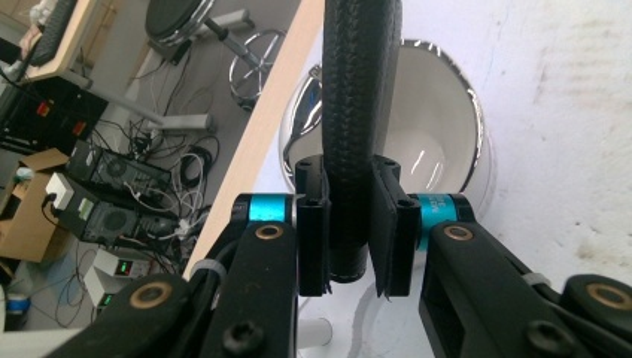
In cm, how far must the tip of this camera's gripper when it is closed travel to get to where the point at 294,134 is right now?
9.6

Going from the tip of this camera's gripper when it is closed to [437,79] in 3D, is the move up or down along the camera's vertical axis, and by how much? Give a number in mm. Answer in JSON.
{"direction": "up", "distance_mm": 74}

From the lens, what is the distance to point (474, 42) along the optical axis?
11.12 inches

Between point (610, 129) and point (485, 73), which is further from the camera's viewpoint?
point (485, 73)

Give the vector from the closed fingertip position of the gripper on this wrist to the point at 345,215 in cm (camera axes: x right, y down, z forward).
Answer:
(0.0, 0.4, -1.1)

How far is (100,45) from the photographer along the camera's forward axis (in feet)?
4.953

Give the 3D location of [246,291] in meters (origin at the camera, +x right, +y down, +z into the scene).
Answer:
(-0.012, 0.020, 0.057)

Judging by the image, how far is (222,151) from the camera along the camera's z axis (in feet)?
4.740

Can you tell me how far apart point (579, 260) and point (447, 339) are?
0.187 meters

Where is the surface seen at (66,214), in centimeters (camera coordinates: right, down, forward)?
(-98.8, 13.8, 126.9)

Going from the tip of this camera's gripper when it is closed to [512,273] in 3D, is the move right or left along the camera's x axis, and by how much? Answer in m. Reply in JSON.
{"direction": "right", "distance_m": 0.027}

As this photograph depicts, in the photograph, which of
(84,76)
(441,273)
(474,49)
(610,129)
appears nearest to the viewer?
(441,273)

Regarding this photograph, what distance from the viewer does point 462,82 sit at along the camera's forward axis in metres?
0.197

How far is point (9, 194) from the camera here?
1893 mm

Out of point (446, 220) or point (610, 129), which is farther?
point (610, 129)

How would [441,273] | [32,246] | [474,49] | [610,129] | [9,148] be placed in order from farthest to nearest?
[9,148] > [32,246] > [474,49] > [610,129] > [441,273]

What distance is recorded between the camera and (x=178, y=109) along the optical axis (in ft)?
5.720

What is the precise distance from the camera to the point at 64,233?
1961 mm

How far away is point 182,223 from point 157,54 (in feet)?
4.209

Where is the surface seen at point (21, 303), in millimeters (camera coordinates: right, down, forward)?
(-1773, 749, 1937)

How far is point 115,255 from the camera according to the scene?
1381 millimetres

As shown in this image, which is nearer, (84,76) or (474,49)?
(474,49)

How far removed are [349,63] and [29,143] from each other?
2.741 m

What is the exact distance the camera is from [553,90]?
0.780ft

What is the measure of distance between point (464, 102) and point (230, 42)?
1121mm

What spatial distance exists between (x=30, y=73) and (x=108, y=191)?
0.483 meters

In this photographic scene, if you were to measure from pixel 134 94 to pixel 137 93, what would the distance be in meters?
0.025
